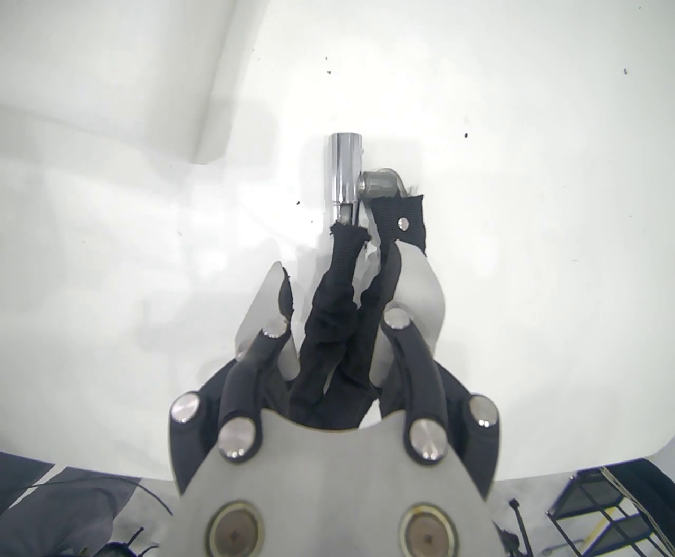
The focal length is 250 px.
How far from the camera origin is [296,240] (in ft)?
0.499

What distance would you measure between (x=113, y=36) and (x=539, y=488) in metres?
2.213

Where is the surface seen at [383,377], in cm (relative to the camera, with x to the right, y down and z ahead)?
(1.5, 3.5, 8.0)

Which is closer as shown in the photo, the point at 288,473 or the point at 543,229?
the point at 288,473

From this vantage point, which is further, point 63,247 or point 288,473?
point 63,247

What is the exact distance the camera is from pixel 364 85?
0.137 m

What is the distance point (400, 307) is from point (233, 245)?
107 mm

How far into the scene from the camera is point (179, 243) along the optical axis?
145 mm

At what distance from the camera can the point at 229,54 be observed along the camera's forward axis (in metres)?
0.125

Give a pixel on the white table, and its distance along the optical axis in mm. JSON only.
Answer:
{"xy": [527, 158], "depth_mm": 157}

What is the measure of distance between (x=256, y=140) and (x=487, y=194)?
0.473ft

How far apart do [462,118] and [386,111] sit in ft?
0.154

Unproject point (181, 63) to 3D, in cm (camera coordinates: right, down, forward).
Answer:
(-6.2, -8.1, 9.5)

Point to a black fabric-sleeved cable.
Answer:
(338, 316)

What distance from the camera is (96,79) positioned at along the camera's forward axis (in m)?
0.080

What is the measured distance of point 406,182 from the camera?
15.2 centimetres

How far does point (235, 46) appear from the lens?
0.125 m

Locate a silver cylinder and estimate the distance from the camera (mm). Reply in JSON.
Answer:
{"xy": [346, 168], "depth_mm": 130}

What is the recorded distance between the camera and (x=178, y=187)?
0.138 meters

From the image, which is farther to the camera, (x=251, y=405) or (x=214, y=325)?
(x=214, y=325)
